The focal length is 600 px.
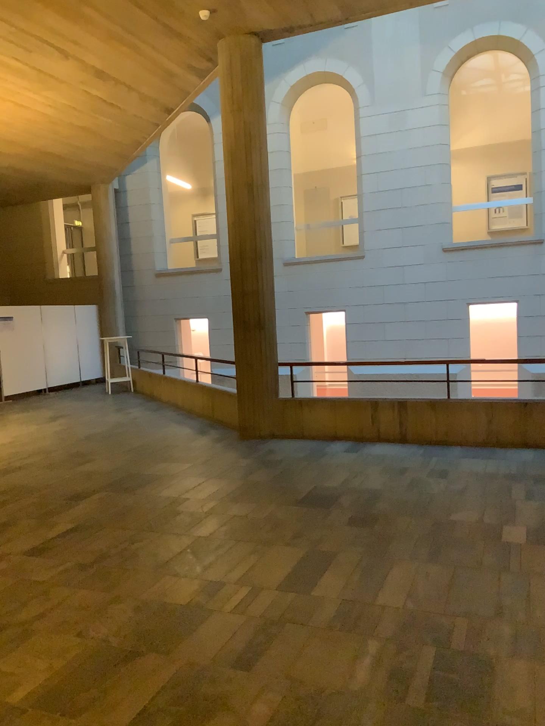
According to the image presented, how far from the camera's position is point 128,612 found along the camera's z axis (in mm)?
3178

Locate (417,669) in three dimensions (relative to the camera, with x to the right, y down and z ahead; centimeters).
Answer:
(62, 133, 256)

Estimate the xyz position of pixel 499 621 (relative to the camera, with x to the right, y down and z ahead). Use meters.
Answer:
(1.10, 1.29, 2.91)

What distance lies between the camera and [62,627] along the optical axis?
3064 mm

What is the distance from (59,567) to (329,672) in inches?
78.1

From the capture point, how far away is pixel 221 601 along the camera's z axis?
326cm

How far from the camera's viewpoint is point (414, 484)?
4992 millimetres

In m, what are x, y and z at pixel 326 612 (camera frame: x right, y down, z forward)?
(0.28, 1.31, 3.08)

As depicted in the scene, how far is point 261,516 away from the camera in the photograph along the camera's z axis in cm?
453

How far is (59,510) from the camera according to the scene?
478 cm

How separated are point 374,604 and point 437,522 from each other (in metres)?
1.22

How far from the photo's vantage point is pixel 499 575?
3361mm

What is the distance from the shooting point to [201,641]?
287cm

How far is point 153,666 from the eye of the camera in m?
2.67
